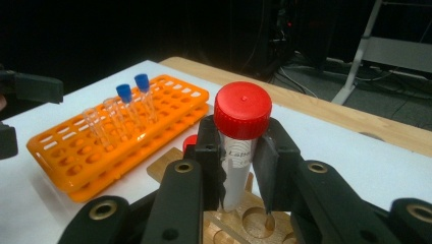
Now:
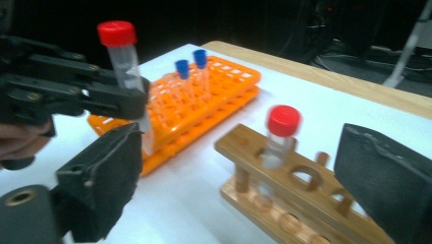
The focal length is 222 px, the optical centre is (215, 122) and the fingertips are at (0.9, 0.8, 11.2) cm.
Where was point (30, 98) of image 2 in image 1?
out of view
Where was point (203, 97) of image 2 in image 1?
[150, 117]
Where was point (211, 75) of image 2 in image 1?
[160, 95]
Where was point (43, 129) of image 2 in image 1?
out of view
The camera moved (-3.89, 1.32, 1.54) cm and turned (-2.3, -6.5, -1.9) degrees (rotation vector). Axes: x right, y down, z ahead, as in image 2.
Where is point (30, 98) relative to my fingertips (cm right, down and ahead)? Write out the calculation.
Same point in image 1: out of view, so can't triangulate
Depth by eye ≈ 13.2 cm
Right of the camera = (x − centre x) × depth / focal length = (30 − 215) × 13.2 / 222 = -11.0 cm
Down from the camera = (y − centre y) × depth / focal length = (98 − 122) × 13.2 / 222 = -1.4 cm
From the fingertips = (right, down, depth) − fingertips = (-11.0, -1.4, 13.2) − (0.9, 0.8, 11.2) = (-11.9, -2.2, 2.0) cm
Between the fingers? no
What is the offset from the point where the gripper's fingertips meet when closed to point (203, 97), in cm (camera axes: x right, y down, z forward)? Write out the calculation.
Same point in image 1: (150, 117)
Lens distortion: small
Corrected for the turn = (150, 117) rotated by (2.3, 6.5, 1.9) degrees = (177, 107)
Parallax in x = 177 − 203 = -26 px
Pixels from centre = 177 − 215 = -38 px
Depth = (focal length × move right − pixels from centre × move ahead) / parallax = (222 × (-3.89) − (-38) × 1.54) / (-26) = (-863.58 − (-58.52)) / (-26) = -805.06 / (-26) = 31.0 cm
Right of the camera = (x − centre x) × depth / focal length = (203 − 215) × 31.0 / 222 = -1.7 cm
Down from the camera = (y − centre y) × depth / focal length = (97 − 122) × 31.0 / 222 = -3.5 cm
From the fingertips = (right, down, depth) − fingertips = (-1.7, -3.5, 31.0) − (0.9, 0.8, 11.2) = (-2.6, -4.3, 19.8) cm
Between the fingers? no
